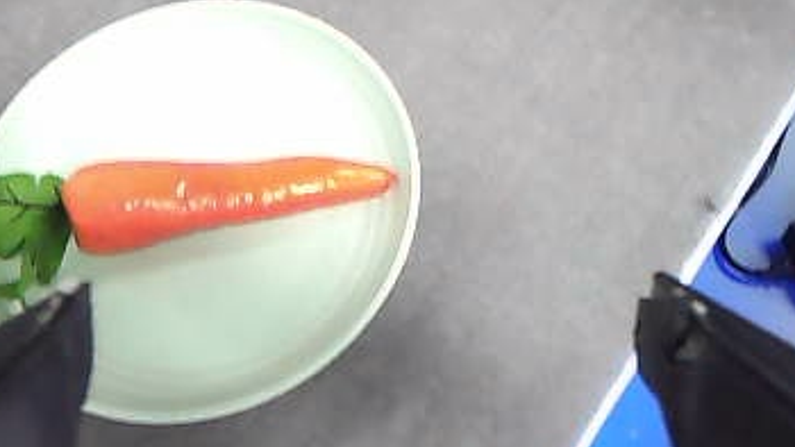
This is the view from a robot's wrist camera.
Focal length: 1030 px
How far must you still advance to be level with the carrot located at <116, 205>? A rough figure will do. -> 0.27 m along the approach axis.
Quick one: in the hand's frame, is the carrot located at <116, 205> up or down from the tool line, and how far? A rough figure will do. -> Move 0.12 m down.
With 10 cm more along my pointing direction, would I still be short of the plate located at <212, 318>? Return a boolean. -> True
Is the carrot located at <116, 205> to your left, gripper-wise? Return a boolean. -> True
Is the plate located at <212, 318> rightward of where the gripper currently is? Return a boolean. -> False
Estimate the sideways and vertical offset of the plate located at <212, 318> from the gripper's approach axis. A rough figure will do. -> The gripper should go 0.07 m left and 0.17 m down.
